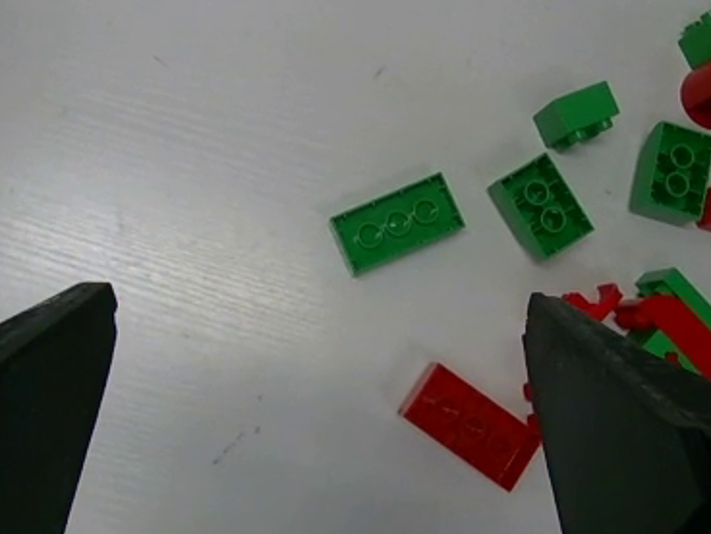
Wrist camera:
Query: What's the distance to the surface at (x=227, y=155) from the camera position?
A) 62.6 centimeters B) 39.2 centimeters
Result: B) 39.2 centimeters
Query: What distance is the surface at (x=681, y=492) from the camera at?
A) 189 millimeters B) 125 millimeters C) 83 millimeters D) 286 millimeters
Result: C) 83 millimeters
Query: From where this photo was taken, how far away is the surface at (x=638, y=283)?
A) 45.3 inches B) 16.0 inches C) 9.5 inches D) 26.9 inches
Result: B) 16.0 inches
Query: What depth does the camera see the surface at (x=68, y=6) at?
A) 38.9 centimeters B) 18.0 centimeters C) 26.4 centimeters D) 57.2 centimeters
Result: A) 38.9 centimeters
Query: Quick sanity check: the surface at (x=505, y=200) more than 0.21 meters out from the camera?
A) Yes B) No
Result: A) Yes
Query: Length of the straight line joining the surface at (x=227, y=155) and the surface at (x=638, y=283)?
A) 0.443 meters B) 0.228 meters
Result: B) 0.228 meters
